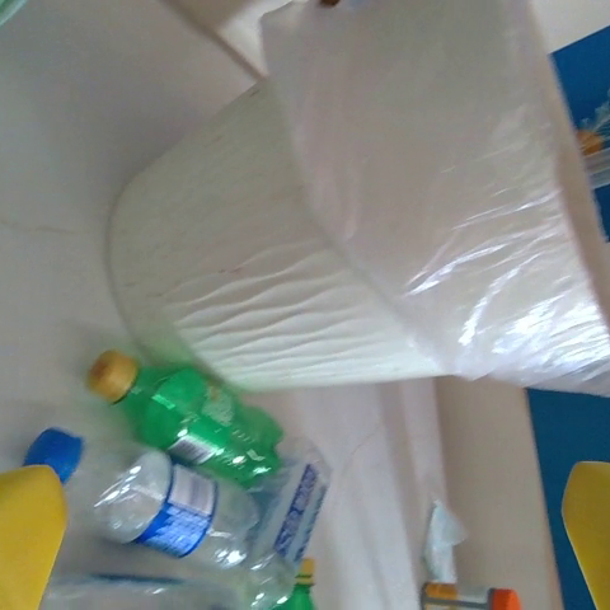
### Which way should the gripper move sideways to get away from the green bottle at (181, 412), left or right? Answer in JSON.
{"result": "right"}

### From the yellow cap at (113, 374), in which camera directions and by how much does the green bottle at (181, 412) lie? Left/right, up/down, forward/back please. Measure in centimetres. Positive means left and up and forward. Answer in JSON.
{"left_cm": -3.6, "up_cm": -2.8, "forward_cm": 2.1}

